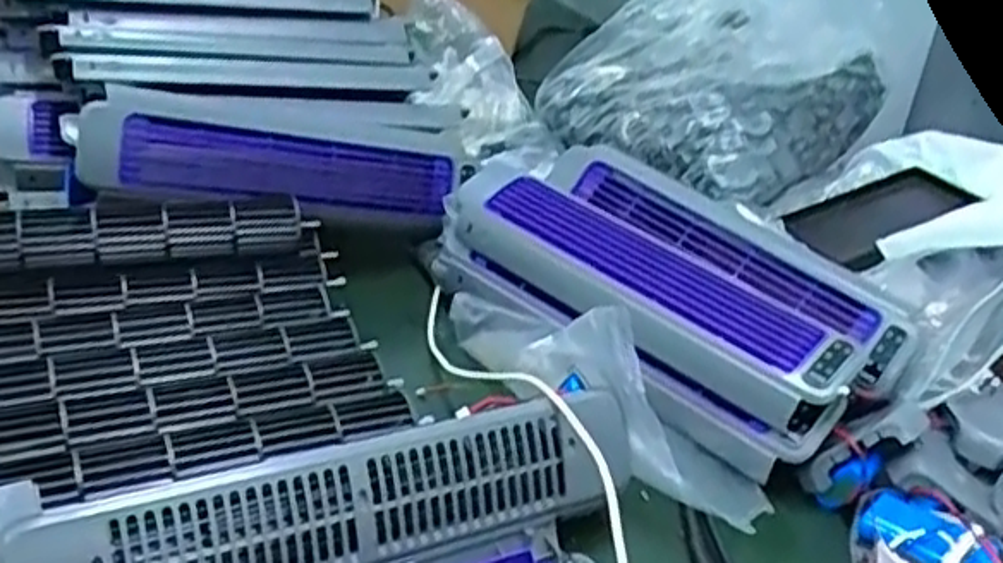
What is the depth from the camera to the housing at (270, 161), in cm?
69.9
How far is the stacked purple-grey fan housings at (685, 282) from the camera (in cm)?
66.8
